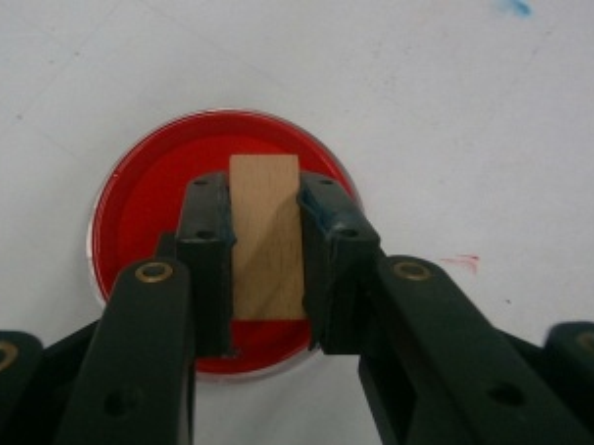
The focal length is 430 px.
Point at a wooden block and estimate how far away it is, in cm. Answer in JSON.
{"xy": [263, 175], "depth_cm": 10.0}
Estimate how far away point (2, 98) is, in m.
0.15
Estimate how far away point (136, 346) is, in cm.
5.9
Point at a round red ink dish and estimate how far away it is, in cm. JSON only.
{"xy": [187, 149], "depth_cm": 12.8}
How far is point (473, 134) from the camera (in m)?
0.14
